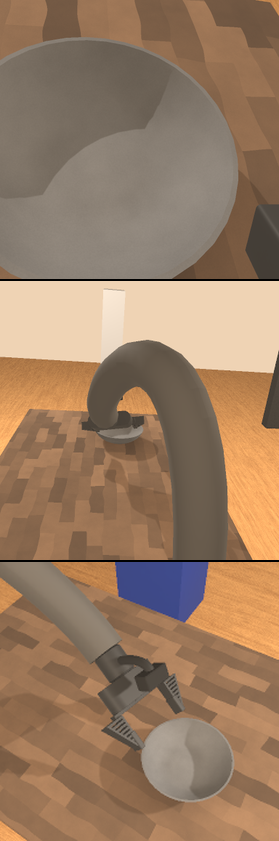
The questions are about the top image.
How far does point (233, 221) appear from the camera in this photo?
0.168 m

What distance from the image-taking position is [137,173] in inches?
6.50

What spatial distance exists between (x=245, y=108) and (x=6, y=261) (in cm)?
20.1

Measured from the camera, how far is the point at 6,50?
197 mm

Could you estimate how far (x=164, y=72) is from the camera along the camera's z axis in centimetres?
17.9

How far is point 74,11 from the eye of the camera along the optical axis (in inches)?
9.40

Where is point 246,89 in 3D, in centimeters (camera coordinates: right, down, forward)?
(9.6, -4.5, 23.7)

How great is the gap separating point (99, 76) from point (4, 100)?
63 millimetres

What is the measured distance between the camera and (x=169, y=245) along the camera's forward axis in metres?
0.128

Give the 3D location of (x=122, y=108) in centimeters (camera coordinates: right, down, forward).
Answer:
(-1.2, -2.2, 18.6)

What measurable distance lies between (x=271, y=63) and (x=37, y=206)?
0.254 meters

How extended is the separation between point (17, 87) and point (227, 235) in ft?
0.507

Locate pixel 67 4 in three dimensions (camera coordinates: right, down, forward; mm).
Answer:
(-66, -125, 242)

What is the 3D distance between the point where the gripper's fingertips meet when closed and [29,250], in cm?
4.8

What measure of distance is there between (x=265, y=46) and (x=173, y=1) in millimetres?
109

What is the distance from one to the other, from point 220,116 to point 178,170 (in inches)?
1.66

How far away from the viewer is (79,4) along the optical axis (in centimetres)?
24.6

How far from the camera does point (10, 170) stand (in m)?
0.141

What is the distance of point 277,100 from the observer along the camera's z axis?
0.783 ft
